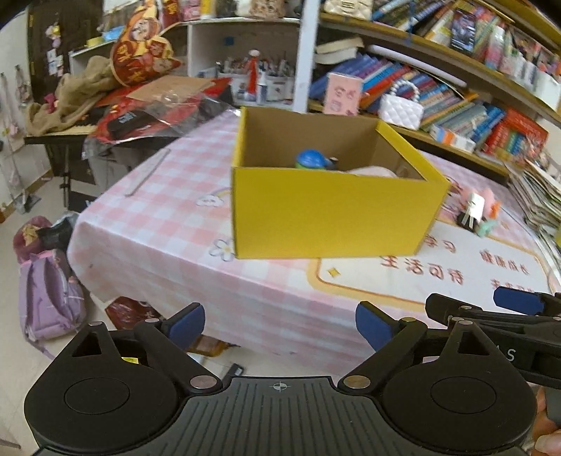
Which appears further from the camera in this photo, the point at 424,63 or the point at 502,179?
the point at 502,179

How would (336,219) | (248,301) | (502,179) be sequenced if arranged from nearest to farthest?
(336,219), (248,301), (502,179)

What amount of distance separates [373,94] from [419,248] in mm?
558

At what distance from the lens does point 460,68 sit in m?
0.548

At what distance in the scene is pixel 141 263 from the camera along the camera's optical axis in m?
0.326

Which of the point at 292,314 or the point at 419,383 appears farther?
the point at 292,314

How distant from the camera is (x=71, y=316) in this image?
80.5 cm

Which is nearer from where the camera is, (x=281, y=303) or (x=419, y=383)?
(x=419, y=383)

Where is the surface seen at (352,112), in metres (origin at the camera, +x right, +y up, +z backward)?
(0.174, 0.318, -0.571)

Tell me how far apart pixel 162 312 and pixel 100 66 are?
959 millimetres

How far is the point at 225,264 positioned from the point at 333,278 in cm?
12.4

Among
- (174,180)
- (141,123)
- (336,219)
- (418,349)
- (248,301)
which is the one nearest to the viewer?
(418,349)

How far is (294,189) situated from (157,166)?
33.3 cm

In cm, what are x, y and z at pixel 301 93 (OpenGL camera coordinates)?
(5.5, 42.4, -65.8)

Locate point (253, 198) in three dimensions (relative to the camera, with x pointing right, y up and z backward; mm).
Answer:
(-26, 41, -241)

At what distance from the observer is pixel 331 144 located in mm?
423

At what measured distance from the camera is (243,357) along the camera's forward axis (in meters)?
0.925

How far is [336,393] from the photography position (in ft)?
0.182

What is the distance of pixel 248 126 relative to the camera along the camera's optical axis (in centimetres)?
38.8

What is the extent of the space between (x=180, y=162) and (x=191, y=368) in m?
0.466

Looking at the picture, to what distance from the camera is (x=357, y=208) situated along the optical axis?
0.260 metres

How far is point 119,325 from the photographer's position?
82.4cm

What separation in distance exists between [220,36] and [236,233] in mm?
977
